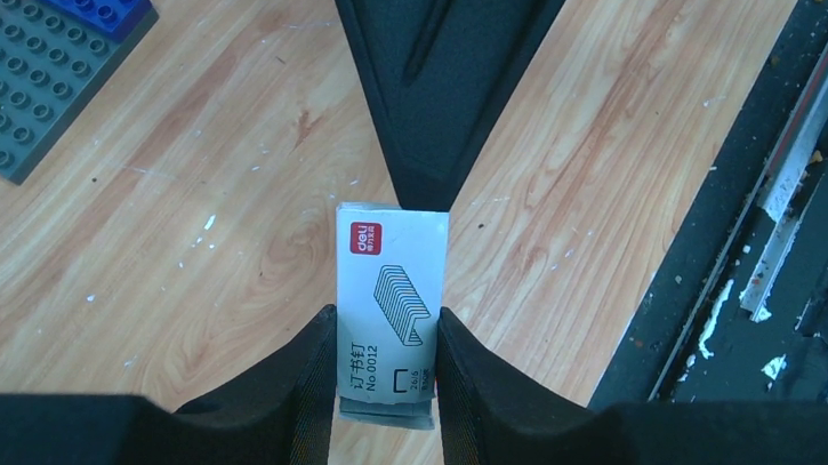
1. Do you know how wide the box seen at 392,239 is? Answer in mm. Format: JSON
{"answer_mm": 27}
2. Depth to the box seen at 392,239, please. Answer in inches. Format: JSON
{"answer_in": 5.1}
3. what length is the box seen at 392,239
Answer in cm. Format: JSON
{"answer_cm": 6.2}
